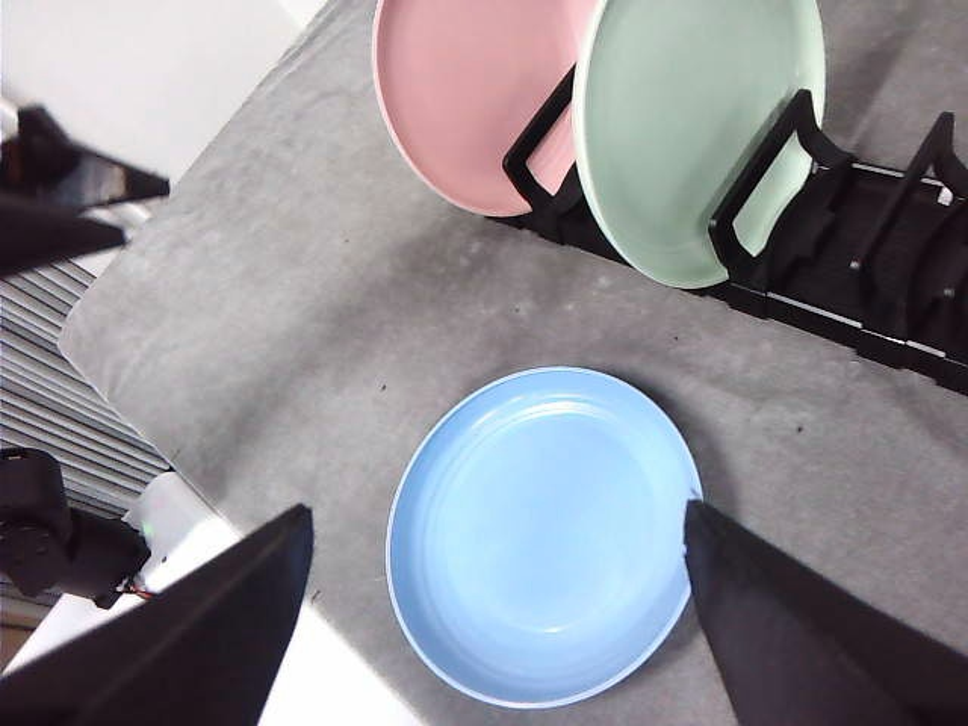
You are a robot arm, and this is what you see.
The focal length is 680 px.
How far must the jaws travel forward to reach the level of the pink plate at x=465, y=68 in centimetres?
43.8cm

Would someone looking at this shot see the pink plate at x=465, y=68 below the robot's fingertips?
no

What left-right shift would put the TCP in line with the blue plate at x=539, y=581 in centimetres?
2.5cm to the right

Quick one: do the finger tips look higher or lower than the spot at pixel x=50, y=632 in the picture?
higher

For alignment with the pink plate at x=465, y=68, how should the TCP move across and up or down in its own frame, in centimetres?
2.2cm to the left; 9.0cm up

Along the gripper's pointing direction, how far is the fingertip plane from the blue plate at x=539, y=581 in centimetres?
22.3cm

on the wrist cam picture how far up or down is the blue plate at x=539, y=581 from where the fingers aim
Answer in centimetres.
19.4cm down

